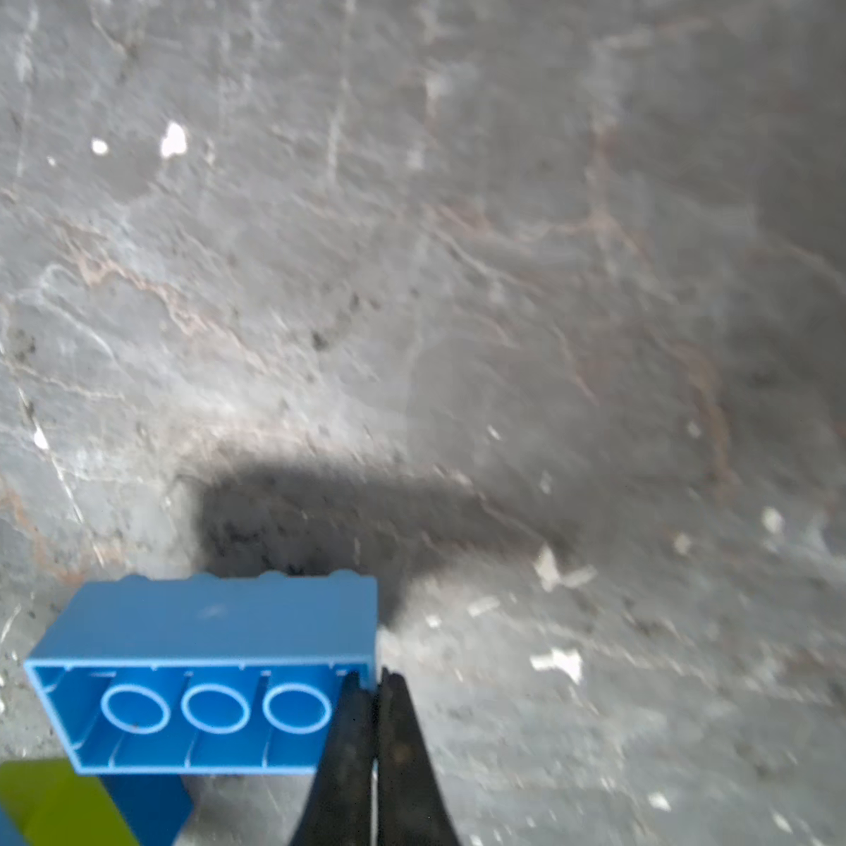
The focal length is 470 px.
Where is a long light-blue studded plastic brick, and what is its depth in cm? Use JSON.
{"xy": [118, 671], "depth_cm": 10.0}
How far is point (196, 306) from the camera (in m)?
0.100
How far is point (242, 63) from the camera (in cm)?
8.3
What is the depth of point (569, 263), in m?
0.084
